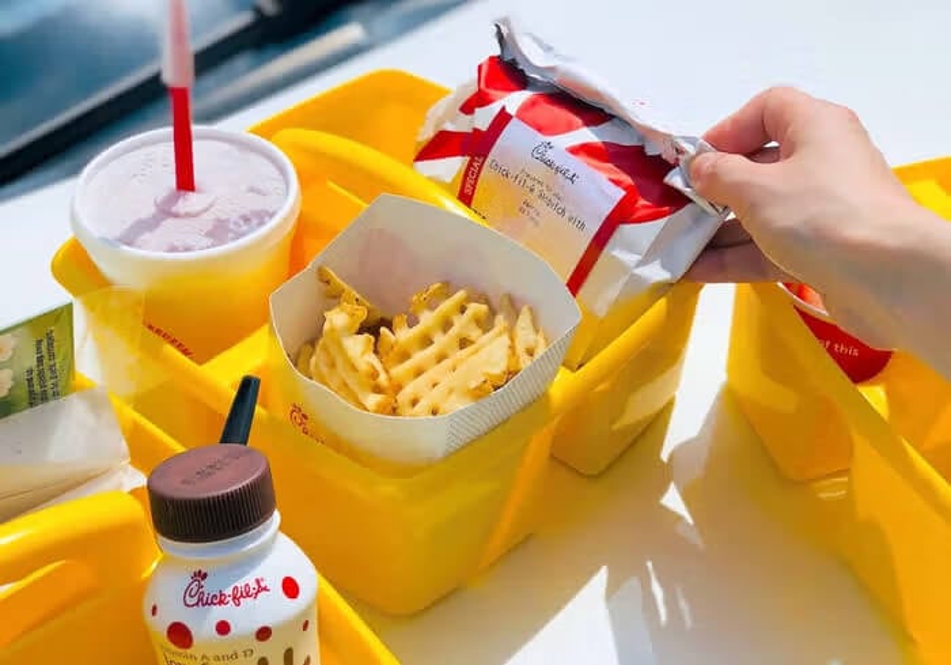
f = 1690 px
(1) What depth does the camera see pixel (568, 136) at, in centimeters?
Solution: 73.1 centimeters
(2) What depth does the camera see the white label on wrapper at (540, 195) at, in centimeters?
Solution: 72.5 centimeters
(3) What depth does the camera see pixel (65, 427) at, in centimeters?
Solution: 62.0 centimeters
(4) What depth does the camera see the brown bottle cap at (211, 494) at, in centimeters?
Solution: 55.0 centimeters
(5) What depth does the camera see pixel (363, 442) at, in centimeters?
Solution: 63.1 centimeters
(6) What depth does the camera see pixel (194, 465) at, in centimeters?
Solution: 56.4 centimeters
